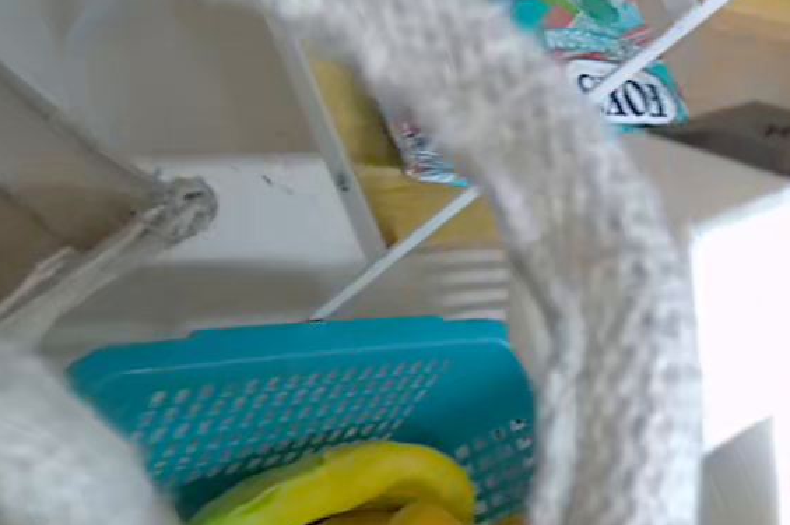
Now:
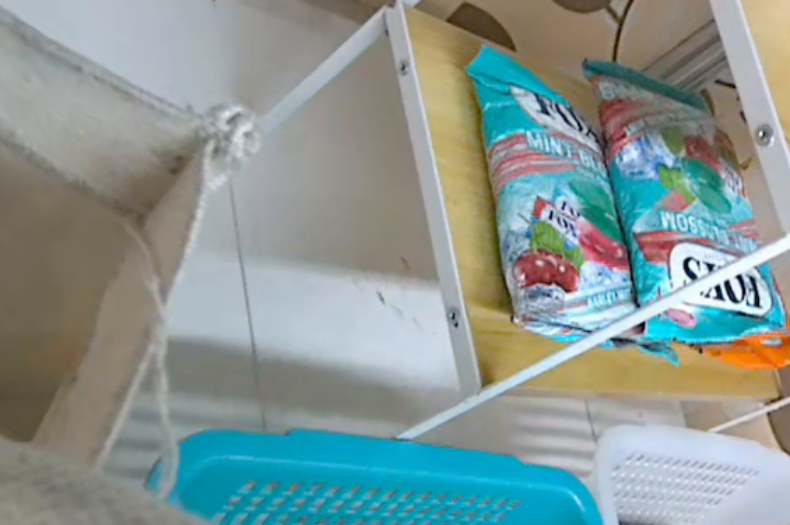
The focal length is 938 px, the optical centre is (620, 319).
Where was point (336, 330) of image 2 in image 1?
[226, 222]
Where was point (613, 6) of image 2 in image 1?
out of view
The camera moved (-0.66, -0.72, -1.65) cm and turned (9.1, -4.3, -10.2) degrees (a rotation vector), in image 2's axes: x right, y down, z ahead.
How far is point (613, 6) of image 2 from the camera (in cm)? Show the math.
In image 1: out of view, so can't triangulate
Estimated depth ≈ 85.1 cm
